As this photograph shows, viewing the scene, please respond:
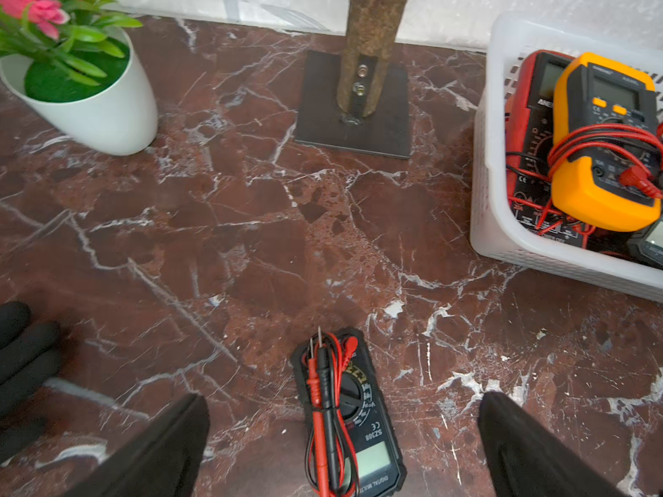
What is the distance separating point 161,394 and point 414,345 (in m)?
0.226

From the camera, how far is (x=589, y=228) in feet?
0.788

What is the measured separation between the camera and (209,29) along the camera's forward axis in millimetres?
387

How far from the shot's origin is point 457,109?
0.384m

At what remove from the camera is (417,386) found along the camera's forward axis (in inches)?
10.33

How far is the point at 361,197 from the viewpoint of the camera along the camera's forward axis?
32.4 centimetres

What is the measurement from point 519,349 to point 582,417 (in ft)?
0.258

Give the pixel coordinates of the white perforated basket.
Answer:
[554,262]

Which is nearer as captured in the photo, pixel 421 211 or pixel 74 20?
pixel 74 20

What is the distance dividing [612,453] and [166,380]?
0.413 meters

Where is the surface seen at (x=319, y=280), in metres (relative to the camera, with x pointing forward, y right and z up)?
(0.287, -0.012, -0.031)

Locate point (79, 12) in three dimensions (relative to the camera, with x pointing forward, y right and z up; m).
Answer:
(0.211, -0.181, 0.159)

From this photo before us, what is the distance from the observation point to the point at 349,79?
12.31 inches

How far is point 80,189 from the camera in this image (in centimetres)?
29.6

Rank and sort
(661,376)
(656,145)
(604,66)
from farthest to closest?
(661,376)
(604,66)
(656,145)

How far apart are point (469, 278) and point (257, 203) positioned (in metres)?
0.242

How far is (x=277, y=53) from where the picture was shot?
38.5 centimetres

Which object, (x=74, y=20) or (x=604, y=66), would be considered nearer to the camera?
(x=74, y=20)
